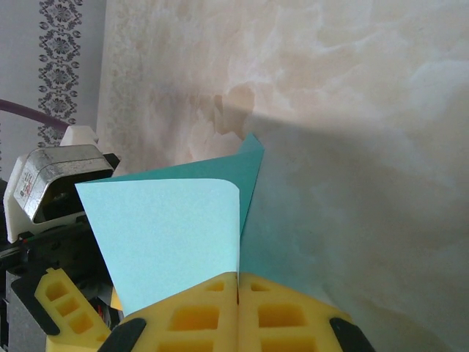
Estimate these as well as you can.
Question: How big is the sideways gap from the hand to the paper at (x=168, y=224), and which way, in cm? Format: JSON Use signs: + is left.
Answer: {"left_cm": 2.9}

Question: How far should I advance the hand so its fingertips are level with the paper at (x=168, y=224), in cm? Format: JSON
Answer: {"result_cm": 3.4}

